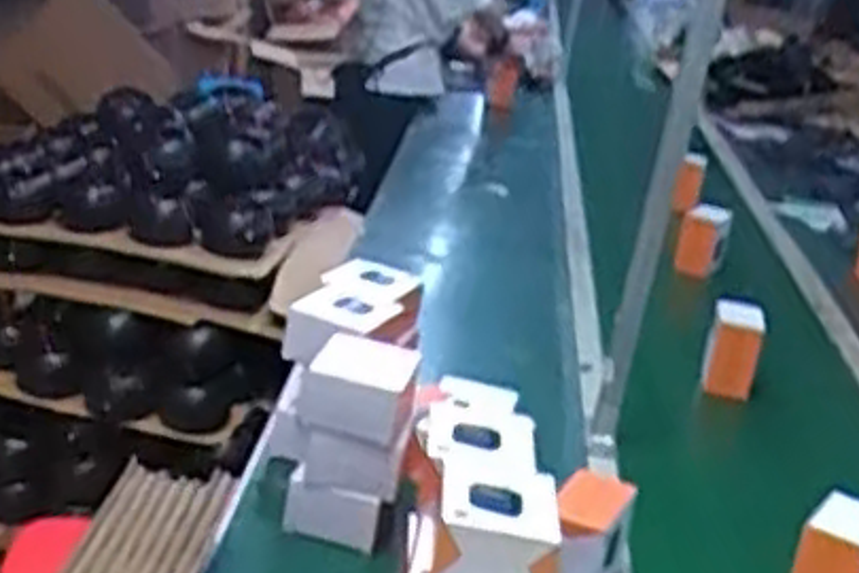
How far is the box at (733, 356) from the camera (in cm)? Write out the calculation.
Edge pixels: (744, 301), (723, 398)
Actual span ≈ 14.0 cm
Span in the image = √((744 - 723)² + (398 - 301)²) = 99 px
Focal length ≈ 1250 px
Distance = focal length × actual span / span in the image = 1250 × 14.0 / 99 = 176.8 cm
